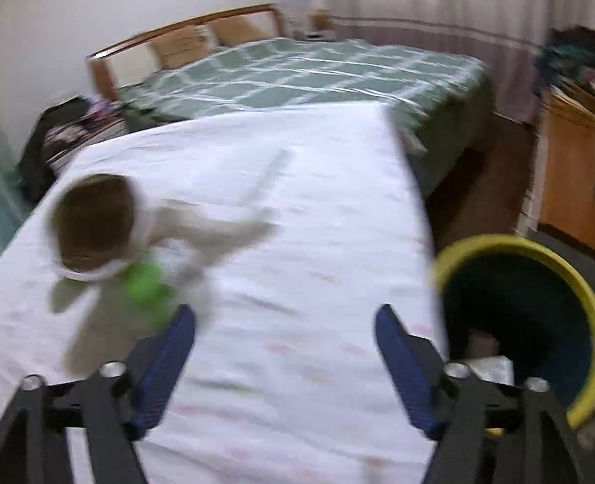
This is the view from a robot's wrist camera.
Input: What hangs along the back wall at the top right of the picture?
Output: Curtains
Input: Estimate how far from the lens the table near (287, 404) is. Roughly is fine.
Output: 17 cm
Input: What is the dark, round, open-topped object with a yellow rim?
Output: A bin
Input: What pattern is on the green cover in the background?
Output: It has a plaid pattern of pale lines crossing on green.
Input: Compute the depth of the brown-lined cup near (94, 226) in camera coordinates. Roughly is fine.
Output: 20 cm
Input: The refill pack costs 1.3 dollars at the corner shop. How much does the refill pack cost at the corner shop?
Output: The refill pack costs 1.3 dollars.
